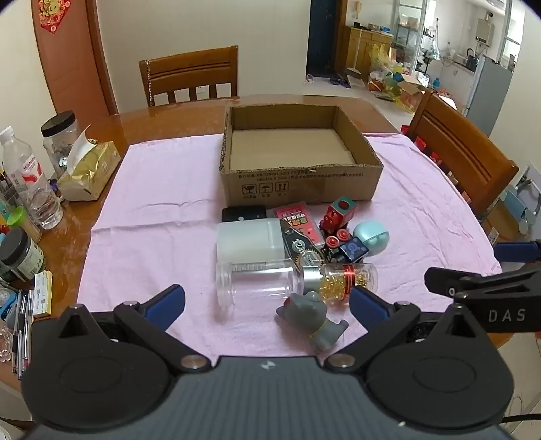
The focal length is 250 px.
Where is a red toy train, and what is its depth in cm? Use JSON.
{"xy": [337, 215], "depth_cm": 34.6}
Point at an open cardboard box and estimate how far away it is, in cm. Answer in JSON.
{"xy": [298, 182], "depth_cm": 37.4}
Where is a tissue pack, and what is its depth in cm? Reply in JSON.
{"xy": [89, 173], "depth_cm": 39.3}
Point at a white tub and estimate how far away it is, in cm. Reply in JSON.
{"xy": [250, 240], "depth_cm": 31.8}
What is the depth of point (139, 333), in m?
0.07
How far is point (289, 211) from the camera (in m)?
0.39
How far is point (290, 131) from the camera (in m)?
0.55
